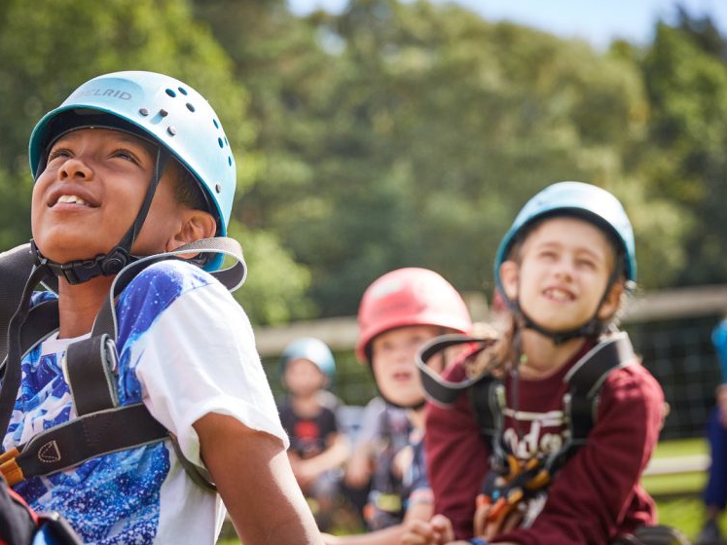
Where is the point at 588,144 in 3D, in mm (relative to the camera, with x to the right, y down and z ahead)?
(9990, -5684, 41070)

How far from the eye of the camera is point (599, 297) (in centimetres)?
364

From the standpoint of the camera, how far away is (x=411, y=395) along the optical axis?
15.3 feet

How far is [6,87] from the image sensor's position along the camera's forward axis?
20451mm

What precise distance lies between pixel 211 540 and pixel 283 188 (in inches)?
1261

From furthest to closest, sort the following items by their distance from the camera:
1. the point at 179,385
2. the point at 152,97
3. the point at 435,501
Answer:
the point at 435,501 > the point at 152,97 > the point at 179,385

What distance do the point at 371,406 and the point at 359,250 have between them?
29.9m

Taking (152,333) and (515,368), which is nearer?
(152,333)

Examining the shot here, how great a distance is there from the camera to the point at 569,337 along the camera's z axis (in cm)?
363

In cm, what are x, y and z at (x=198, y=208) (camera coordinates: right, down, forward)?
(-45, -17, 250)

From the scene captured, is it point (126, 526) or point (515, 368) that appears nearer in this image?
point (126, 526)

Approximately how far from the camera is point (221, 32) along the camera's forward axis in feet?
124

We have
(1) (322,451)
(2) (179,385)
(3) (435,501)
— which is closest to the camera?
(2) (179,385)

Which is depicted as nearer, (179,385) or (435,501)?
(179,385)

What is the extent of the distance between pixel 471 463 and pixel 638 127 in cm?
4349

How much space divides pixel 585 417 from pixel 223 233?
161 centimetres

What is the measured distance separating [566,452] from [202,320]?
6.50ft

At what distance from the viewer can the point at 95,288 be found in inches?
90.2

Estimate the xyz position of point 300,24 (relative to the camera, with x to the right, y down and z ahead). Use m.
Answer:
(-2.79, -10.92, 40.95)

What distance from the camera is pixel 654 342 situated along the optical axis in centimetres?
1500

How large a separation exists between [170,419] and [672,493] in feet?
28.7

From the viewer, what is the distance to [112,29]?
23.0 meters

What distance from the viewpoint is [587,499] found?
10.7 ft
